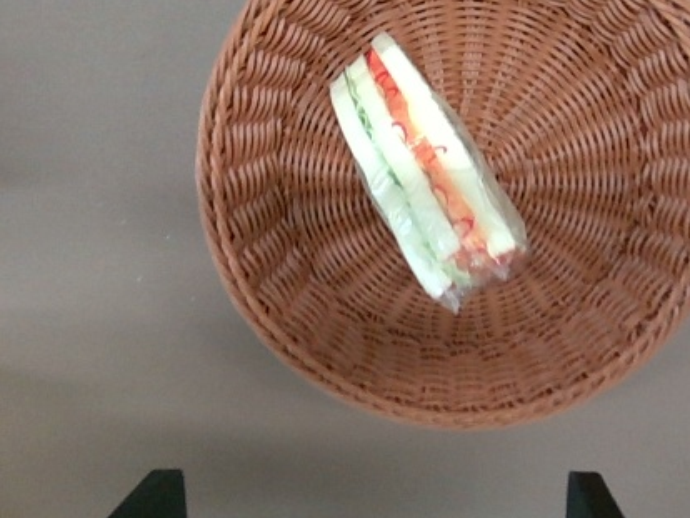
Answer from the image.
> Which side of the basket at 609,84 would you tap to send it away from the middle of the picture, right or left?
Left.
> If the camera pans steadily, which direction, right or left, keeps the basket at 609,84 in view the longest?
Right.
